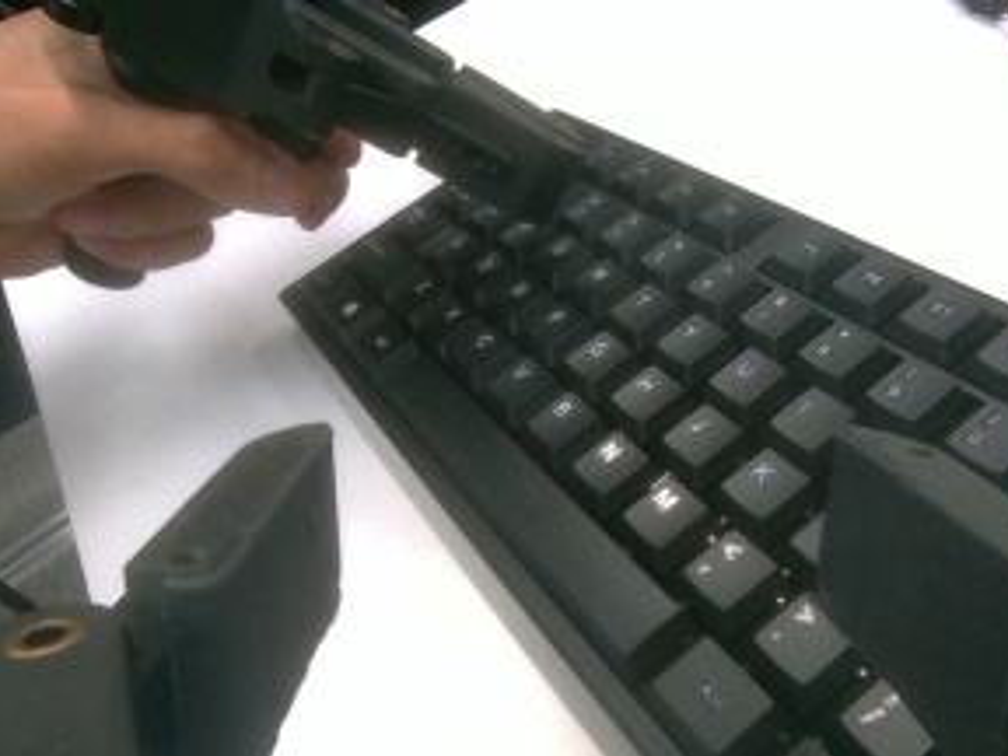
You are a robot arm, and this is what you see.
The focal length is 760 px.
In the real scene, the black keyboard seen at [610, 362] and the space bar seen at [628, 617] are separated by 7cm, point to point.
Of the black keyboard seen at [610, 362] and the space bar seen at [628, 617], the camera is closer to the space bar.
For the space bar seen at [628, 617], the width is 2cm.
